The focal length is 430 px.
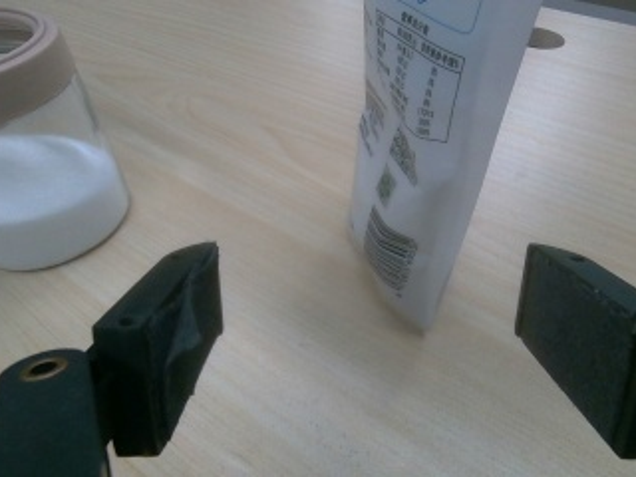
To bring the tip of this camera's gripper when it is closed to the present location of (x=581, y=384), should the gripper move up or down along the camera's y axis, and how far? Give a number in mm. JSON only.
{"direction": "down", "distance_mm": 20}

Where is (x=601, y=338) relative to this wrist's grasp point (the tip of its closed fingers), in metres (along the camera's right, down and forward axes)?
(0.037, 0.011, -0.040)

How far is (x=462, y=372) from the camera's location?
6.76 inches

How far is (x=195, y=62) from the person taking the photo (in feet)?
1.180

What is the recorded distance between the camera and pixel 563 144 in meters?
0.274

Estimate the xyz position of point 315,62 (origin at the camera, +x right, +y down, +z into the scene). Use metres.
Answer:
(-0.002, -0.146, 0.357)

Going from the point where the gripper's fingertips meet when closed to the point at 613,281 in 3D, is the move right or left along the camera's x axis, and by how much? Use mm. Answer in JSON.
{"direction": "right", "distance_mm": 42}

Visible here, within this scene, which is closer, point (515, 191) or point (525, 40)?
point (525, 40)

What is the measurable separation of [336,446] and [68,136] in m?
0.165

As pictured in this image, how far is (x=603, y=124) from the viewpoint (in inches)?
11.38

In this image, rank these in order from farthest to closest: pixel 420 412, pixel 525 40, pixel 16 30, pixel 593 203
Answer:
1. pixel 593 203
2. pixel 16 30
3. pixel 420 412
4. pixel 525 40

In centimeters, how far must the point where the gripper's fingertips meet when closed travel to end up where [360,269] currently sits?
9.7

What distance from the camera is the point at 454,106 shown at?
0.372ft

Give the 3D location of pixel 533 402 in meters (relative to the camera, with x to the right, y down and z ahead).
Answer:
(0.083, 0.063, 0.163)

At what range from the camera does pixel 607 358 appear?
0.071 m

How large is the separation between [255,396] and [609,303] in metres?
0.131

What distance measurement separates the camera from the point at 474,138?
0.386 ft

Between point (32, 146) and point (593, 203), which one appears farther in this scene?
point (593, 203)

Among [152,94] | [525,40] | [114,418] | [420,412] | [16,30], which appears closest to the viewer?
[114,418]

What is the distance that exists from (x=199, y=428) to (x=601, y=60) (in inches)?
15.88

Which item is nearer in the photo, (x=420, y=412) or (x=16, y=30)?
(x=420, y=412)

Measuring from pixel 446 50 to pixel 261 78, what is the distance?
0.257m

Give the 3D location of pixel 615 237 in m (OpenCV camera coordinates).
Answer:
(0.154, -0.001, 0.219)

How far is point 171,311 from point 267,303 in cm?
13.2

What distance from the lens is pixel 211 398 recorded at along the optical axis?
0.167m

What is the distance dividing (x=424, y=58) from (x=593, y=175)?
0.195 m

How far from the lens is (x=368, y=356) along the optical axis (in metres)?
0.177
